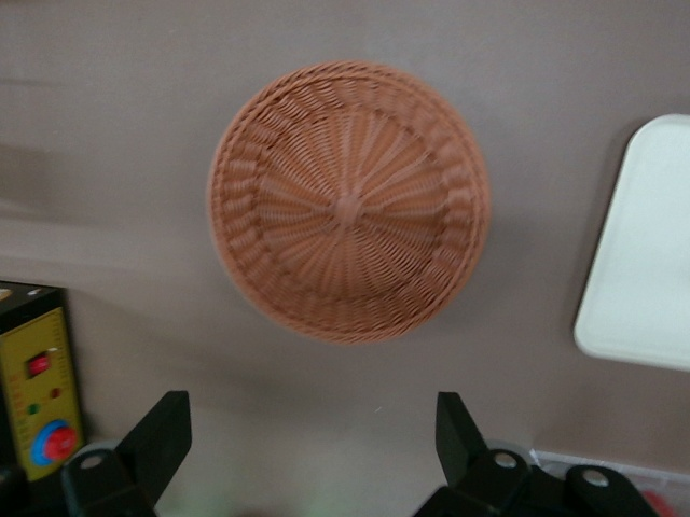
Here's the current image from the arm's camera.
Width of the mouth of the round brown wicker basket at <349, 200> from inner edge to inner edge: 27.6cm
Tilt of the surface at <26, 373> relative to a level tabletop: 89°
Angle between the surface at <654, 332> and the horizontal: 0°
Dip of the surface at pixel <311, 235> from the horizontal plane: 4°
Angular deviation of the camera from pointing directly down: 18°
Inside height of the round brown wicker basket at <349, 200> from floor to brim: 4.9cm
